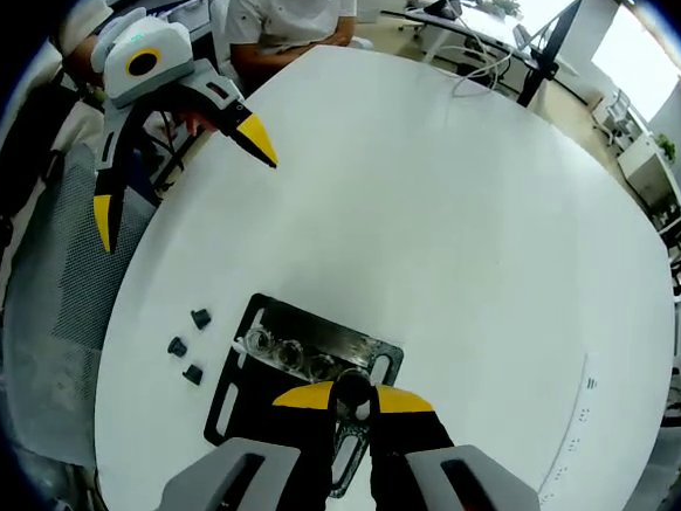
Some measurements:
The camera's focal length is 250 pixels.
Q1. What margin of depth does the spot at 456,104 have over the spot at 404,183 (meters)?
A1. About 0.068 meters

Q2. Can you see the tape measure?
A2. No

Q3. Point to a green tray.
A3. Not found

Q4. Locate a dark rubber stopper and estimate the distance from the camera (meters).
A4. 355,399, 0.105 meters

